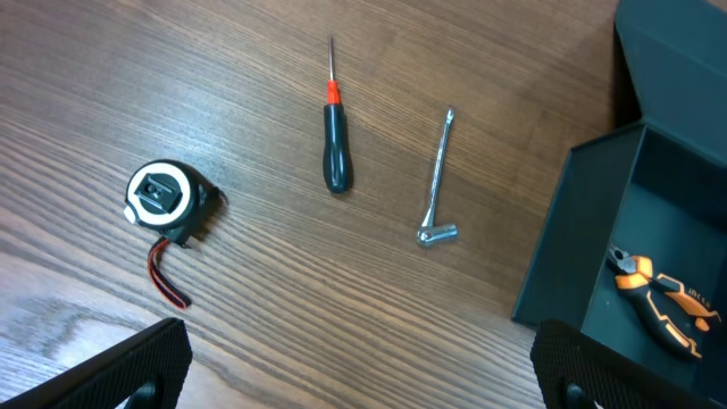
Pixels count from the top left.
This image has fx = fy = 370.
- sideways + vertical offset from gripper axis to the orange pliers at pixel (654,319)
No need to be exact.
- Right by 10 in, then down by 7 in.
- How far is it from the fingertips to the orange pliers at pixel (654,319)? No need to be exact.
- 14 in.
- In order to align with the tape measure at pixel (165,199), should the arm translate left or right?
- Left.
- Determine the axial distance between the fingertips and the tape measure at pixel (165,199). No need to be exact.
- 7 in.
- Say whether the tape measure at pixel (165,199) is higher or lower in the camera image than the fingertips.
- Higher.
